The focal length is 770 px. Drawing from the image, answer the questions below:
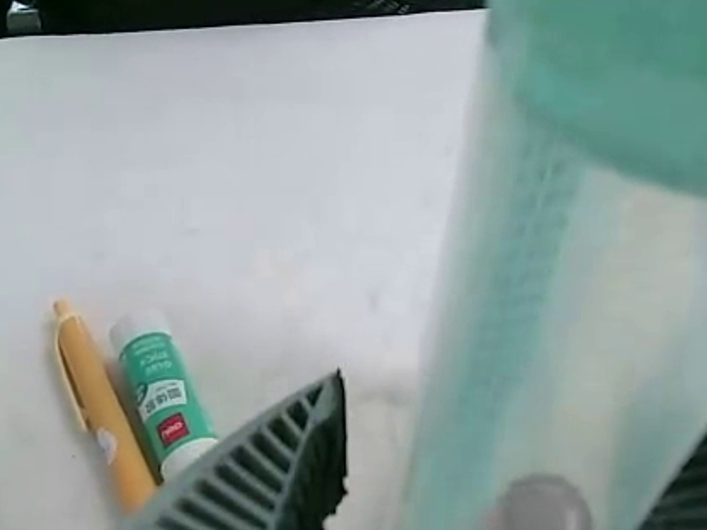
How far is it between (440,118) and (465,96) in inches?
0.97

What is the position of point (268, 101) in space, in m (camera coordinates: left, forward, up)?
(0.045, 0.408, 0.087)

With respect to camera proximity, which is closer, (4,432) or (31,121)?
(4,432)

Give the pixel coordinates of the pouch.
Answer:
[612, 258]

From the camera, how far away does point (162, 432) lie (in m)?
0.254

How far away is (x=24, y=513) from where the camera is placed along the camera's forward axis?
25.3 centimetres

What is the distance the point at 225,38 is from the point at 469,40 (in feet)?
0.469

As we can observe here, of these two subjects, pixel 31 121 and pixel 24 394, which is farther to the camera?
pixel 31 121

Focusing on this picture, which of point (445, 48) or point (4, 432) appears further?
point (445, 48)

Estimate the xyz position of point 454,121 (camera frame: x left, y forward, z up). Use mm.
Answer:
(-51, 386, 73)

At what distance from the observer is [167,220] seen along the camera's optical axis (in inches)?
13.67

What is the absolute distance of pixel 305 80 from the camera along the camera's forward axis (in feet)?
1.380

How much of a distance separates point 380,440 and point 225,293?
0.093 meters

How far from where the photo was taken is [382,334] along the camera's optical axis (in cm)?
29.4

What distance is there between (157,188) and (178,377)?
0.125 m

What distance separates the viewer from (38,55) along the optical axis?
451mm

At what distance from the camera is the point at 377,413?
0.269 m

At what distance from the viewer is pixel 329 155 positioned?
1.223ft
